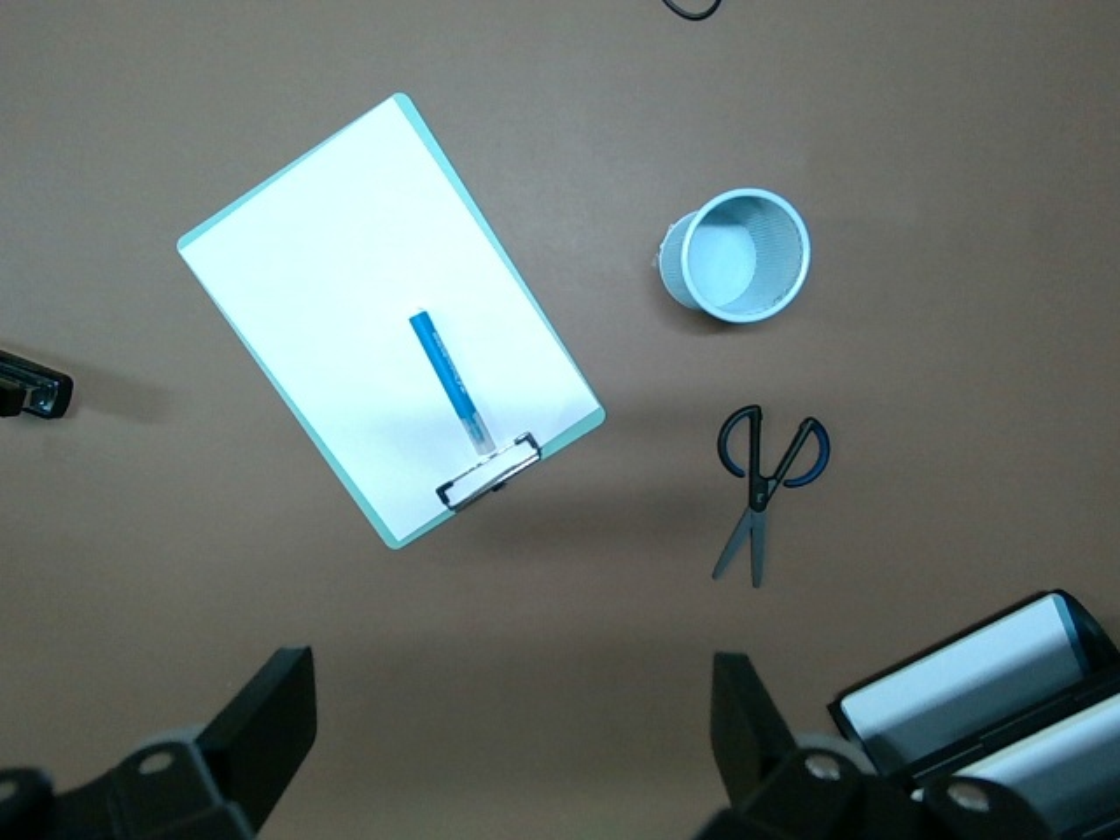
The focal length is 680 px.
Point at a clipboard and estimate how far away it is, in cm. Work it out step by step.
Pixel: (391, 314)
Endpoints: (288, 167), (498, 481)
Apparent size = √((498 - 288)² + (481 - 167)²) = 378 px
Real size ≈ 30.4 cm
Distance = focal length × real size / apparent size = 680 × 30.4 / 378 = 54.7 cm
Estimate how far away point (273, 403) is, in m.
0.566
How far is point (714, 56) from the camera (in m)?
0.531
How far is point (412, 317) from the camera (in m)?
0.548
